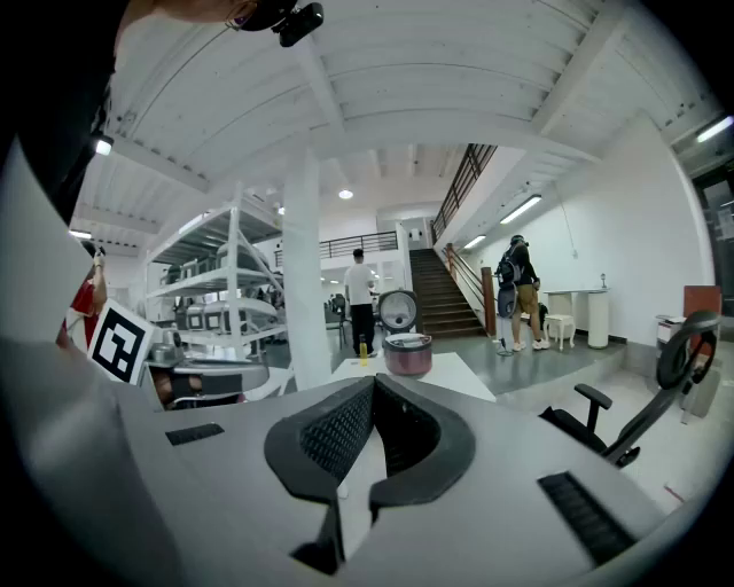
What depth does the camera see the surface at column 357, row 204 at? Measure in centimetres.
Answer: The camera is 647.3 centimetres from the surface at column 357, row 204.
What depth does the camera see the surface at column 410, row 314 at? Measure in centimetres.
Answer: The camera is 112.1 centimetres from the surface at column 410, row 314.
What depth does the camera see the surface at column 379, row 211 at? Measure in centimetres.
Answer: The camera is 658.3 centimetres from the surface at column 379, row 211.
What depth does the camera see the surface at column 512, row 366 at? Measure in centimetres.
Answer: The camera is 161.5 centimetres from the surface at column 512, row 366.
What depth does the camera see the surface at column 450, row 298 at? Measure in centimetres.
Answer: The camera is 397.2 centimetres from the surface at column 450, row 298.
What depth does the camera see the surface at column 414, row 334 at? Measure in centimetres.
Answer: The camera is 104.4 centimetres from the surface at column 414, row 334.
